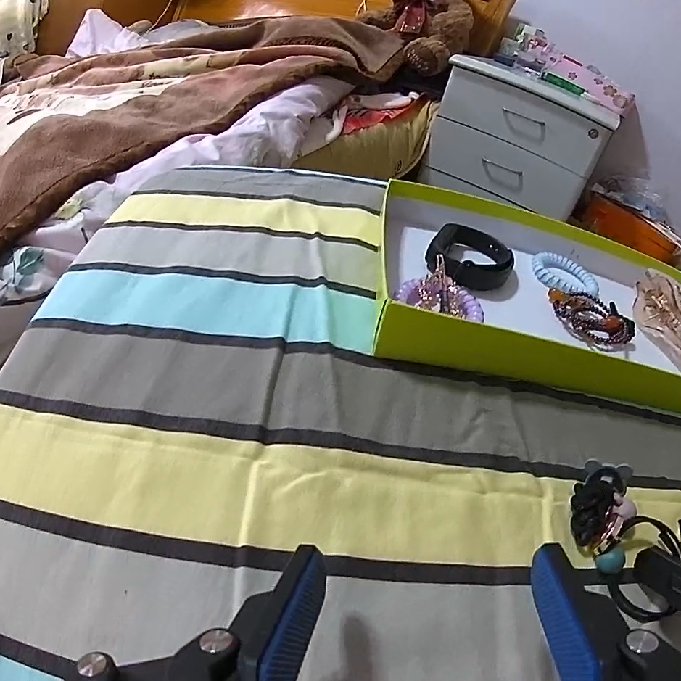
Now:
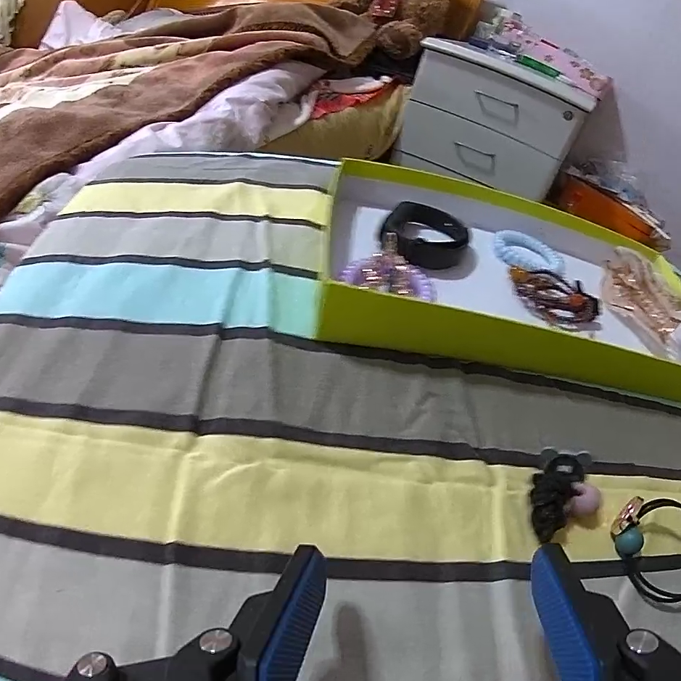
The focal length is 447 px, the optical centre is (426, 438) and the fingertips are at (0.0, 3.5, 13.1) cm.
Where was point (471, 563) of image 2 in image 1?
[523, 568]
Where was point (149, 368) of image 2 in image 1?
[212, 378]
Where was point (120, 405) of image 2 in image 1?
[184, 413]
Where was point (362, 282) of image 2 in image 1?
[417, 302]
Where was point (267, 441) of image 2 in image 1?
[334, 451]
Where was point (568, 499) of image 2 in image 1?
[607, 506]
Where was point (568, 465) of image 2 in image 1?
[610, 476]
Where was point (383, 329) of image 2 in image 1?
[437, 347]
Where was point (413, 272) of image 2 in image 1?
[462, 293]
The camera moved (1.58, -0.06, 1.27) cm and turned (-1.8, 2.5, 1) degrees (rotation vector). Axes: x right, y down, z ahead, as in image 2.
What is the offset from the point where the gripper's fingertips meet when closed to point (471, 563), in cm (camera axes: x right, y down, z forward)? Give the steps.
In image 1: (523, 568)
Lens distortion: too large to triangulate
Depth ≈ 16.4 cm
Right of the camera = (x - centre x) · depth / focal length = (471 - 426) · 16.4 / 447 = 1.7 cm
Down from the camera = (y - centre y) · depth / focal length = (563 - 438) · 16.4 / 447 = 4.6 cm
Offset = (right, down, depth) - fingertips = (1.7, 4.6, 16.4) - (0.0, 3.5, 13.1) = (1.7, 1.1, 3.3) cm
Would the fingertips close on that exact spot? no
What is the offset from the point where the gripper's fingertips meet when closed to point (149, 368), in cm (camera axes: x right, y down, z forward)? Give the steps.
In image 1: (212, 378)
Lens distortion: too large to triangulate
Depth ≈ 16.3 cm
Right of the camera ≈ -11.9 cm
Down from the camera ≈ -3.0 cm
Offset = (right, down, depth) - fingertips = (-11.9, -3.0, 16.3) - (0.0, 3.5, 13.1) = (-11.9, -6.5, 3.2) cm
Would the fingertips close on that exact spot? no
